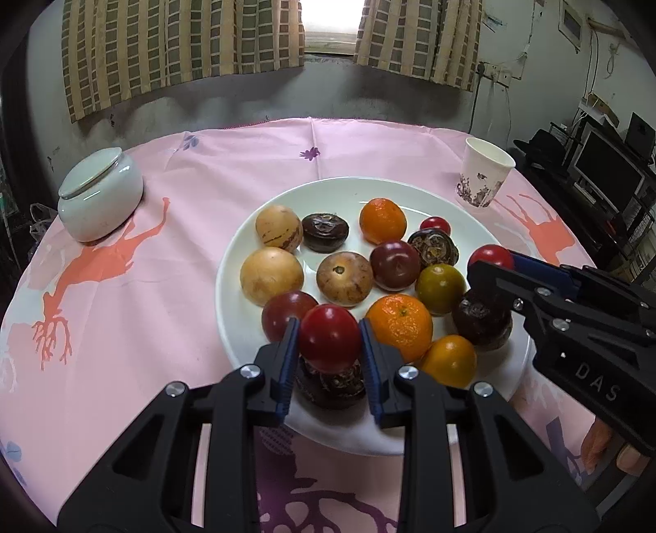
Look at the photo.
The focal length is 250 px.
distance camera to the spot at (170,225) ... 23.7 cm
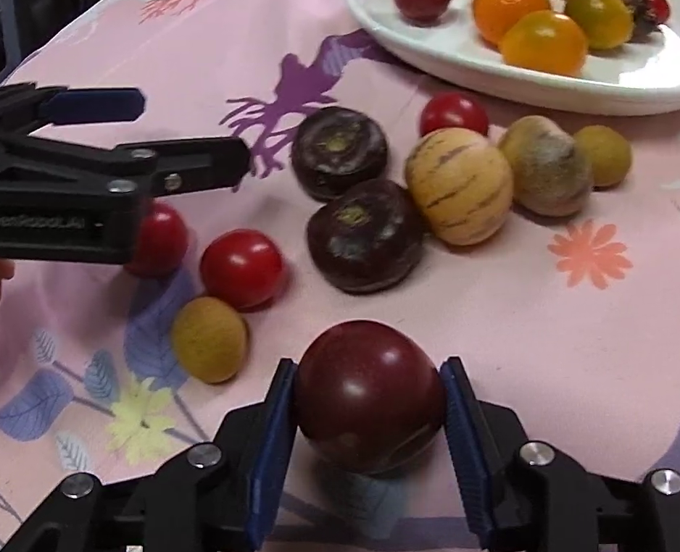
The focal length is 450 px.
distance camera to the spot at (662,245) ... 14.1 cm
